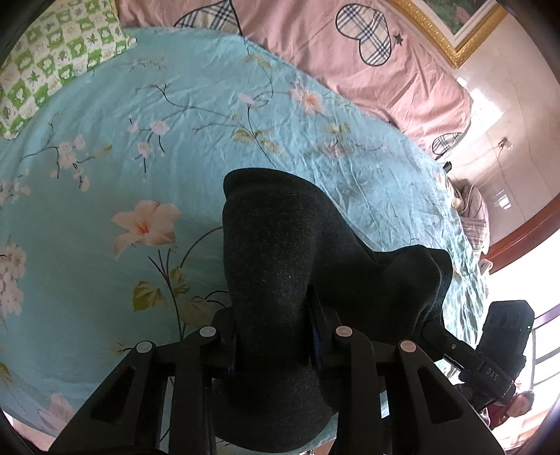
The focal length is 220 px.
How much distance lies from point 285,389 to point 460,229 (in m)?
0.723

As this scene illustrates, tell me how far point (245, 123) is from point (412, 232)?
0.352m

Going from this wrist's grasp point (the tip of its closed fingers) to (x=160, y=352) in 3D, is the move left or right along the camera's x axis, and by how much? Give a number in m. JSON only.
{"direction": "left", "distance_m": 0.046}

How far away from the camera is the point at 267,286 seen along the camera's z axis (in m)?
0.092

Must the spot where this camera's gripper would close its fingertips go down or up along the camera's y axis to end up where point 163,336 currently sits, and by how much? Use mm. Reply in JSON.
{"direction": "down", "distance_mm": 46}

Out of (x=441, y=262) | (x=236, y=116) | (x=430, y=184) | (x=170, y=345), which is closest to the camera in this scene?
(x=170, y=345)

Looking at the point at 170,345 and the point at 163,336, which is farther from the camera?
the point at 163,336

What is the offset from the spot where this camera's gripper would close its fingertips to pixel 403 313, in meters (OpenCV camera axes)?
(0.099, 0.026, 0.007)

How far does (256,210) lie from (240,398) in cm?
9.1

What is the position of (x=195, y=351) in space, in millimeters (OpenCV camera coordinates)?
(-29, 42, 66)

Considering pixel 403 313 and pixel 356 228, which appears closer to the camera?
pixel 403 313

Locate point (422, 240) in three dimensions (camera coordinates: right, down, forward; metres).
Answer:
(0.290, 0.012, 0.355)

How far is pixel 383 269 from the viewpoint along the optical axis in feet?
0.489

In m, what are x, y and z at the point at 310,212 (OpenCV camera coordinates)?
(0.019, -0.012, 0.118)

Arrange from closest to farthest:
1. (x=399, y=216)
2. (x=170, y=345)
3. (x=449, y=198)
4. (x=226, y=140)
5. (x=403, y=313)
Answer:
(x=170, y=345) < (x=403, y=313) < (x=226, y=140) < (x=399, y=216) < (x=449, y=198)

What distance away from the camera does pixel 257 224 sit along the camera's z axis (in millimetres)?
103

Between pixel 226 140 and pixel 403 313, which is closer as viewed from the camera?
pixel 403 313

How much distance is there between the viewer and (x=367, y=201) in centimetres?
33.4

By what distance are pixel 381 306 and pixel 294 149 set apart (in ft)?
0.865

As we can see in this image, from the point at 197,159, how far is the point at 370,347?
0.244 metres

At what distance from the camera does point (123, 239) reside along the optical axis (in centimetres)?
15.7

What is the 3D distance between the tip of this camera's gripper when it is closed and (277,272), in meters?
0.040

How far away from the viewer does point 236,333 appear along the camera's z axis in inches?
3.32

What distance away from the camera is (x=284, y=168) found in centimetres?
28.7

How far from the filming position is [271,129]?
1.038 feet

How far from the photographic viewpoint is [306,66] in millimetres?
431

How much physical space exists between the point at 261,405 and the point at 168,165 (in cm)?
23.4
